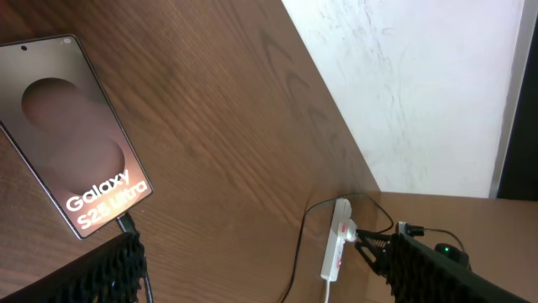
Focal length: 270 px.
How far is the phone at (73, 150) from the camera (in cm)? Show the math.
Physical size ≈ 15.9 cm
Endpoints: (18, 42), (109, 220)
Size in the image = √((109 − 18)² + (220 − 42)²) = 200 px
Distance = focal length × physical size ÷ size in the image = 270 × 15.9 ÷ 200 = 21.5 cm
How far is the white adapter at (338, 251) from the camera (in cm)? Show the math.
Physical size ≈ 20.5 cm
Endpoints: (333, 281), (349, 201)
Size in the image = √((349 − 333)² + (281 − 201)²) = 82 px
Distance = focal length × physical size ÷ size in the image = 270 × 20.5 ÷ 82 = 67.5 cm
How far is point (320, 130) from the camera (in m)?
0.653
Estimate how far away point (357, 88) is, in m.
0.660
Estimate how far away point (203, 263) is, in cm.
36.3
